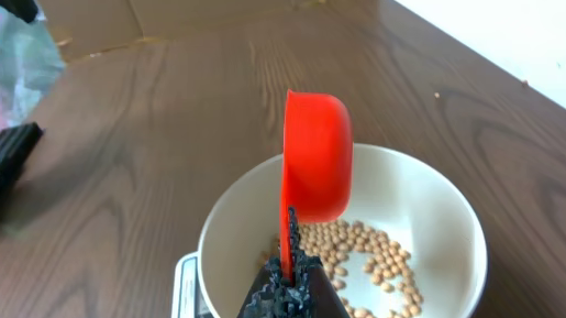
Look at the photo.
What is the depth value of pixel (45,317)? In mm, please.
Approx. 321mm.
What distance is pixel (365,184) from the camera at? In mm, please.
Approx. 281mm.
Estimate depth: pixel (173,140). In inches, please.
Approx. 20.4in.
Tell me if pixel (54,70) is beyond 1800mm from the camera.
No.
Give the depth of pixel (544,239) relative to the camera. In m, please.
Approx. 0.300m.
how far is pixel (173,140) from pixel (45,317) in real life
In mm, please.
Approx. 268mm.
